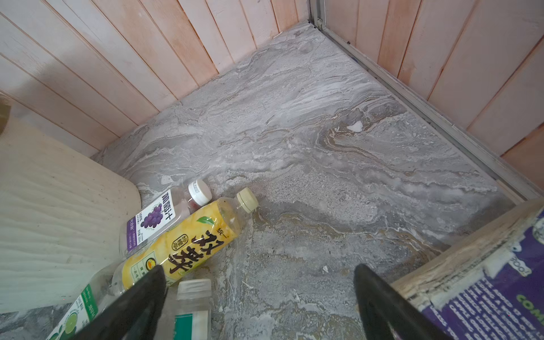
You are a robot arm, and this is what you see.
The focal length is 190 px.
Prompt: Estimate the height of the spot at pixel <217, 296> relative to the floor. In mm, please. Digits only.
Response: 0

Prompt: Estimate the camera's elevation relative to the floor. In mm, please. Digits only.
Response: 262

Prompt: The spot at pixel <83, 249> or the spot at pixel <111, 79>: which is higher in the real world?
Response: spot at pixel <111, 79>

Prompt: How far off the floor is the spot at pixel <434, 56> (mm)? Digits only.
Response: 16

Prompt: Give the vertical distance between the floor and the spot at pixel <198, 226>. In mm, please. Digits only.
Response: 62

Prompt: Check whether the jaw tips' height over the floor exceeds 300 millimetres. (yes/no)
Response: No

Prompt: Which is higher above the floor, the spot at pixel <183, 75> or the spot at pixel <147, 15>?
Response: spot at pixel <147, 15>

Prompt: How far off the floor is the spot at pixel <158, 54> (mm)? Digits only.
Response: 89

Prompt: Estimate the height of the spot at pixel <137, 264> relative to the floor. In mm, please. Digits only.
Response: 62

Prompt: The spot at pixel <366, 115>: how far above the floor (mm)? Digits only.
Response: 0

